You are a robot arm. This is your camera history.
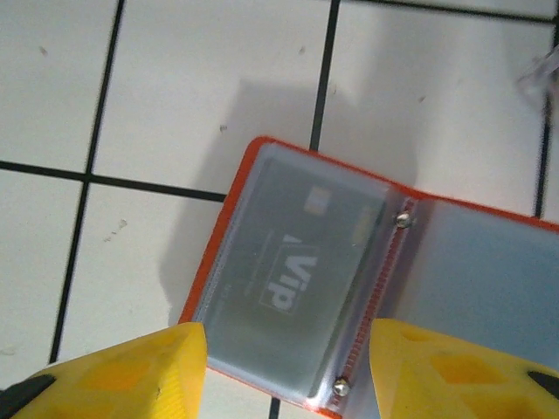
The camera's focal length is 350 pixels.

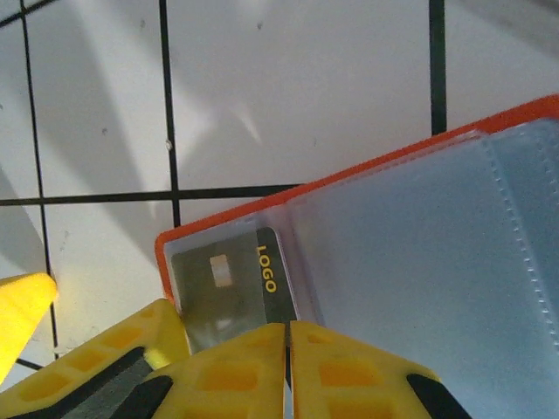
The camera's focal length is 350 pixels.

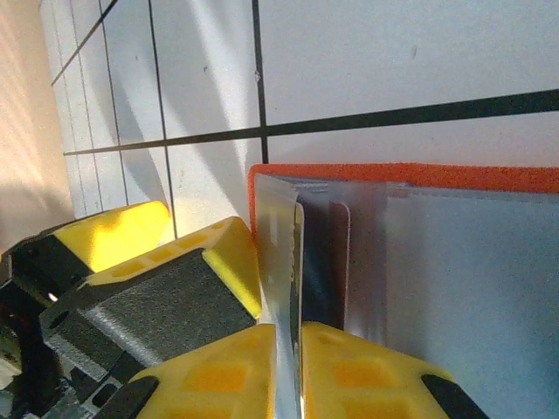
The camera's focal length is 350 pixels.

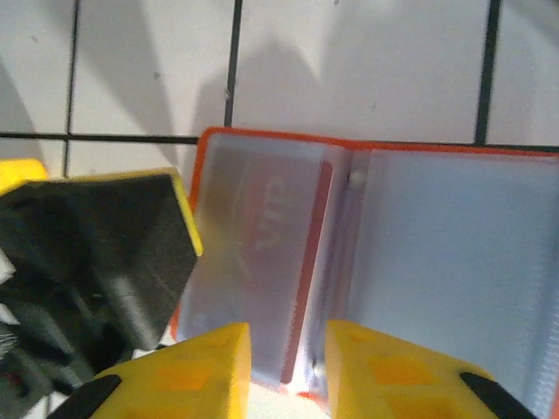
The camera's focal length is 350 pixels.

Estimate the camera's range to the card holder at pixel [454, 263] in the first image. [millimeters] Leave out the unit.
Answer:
133
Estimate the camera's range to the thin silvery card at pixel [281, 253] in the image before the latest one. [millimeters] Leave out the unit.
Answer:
116
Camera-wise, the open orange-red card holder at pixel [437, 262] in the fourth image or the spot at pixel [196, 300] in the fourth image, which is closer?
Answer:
open orange-red card holder at pixel [437, 262] in the fourth image
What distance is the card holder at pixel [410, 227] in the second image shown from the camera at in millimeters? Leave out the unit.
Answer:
95
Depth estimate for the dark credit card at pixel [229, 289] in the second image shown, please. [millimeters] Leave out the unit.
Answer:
124
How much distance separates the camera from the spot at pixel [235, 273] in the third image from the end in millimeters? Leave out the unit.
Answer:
122
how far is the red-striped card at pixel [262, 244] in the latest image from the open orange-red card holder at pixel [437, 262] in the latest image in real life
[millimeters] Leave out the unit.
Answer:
65
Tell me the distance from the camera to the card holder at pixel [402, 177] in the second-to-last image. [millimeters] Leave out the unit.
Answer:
90
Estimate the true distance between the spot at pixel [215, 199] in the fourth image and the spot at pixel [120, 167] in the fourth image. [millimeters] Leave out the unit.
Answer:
62
